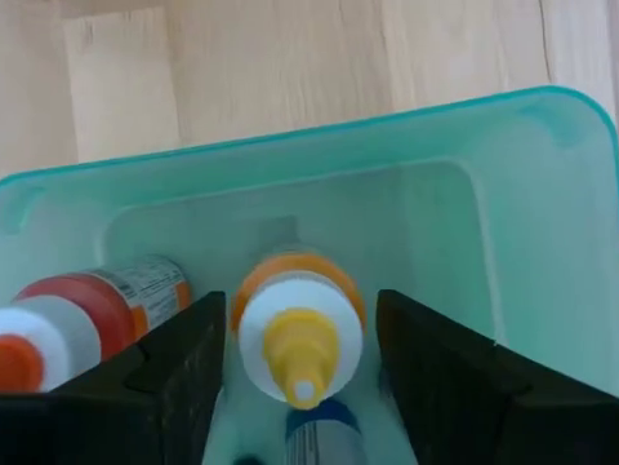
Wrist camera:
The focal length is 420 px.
To center the blue-topped bottle at (x=323, y=424) on the tool axis, the gripper moves 11 mm to the right and 65 mm down.
To line up with the teal bin at (x=608, y=206), the gripper must shift right.
The left/right displacement of the yellow-tipped bottle at (x=301, y=342) relative to the tool tip is 4 mm to the left.
Lining my fingers up with the orange-tipped bottle at (x=45, y=339) takes a sideways move of 56 mm to the left.
Only counting the approach direction, the teal bin at (x=608, y=206) is forward of the fingertip plane by 68 mm.
The fingertips would come level with the blue-topped bottle at (x=323, y=424) after a forward move of 27 mm.
